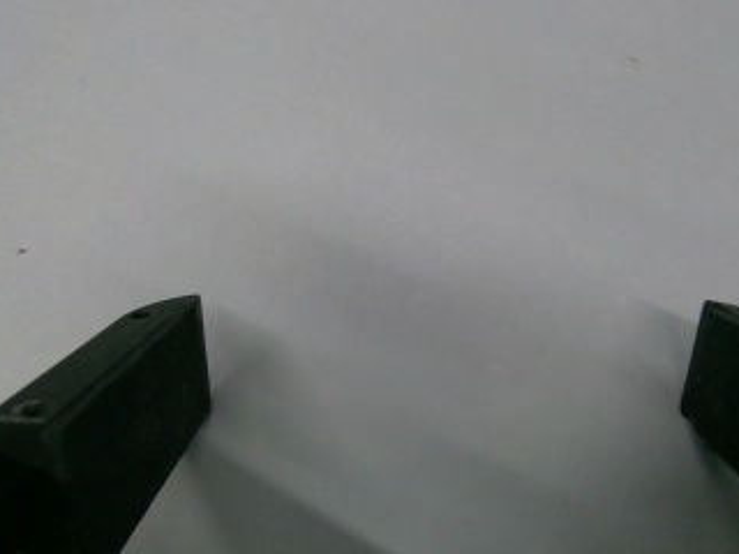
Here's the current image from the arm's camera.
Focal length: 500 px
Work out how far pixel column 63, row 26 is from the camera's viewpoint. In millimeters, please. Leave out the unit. 152
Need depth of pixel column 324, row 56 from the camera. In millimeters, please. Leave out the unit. 142
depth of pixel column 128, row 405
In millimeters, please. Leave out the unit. 63
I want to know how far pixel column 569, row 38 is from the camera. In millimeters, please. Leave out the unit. 143
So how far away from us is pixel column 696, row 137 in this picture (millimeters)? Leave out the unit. 124
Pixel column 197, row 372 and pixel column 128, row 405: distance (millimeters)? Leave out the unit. 17
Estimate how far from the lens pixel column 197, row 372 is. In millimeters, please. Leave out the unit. 80
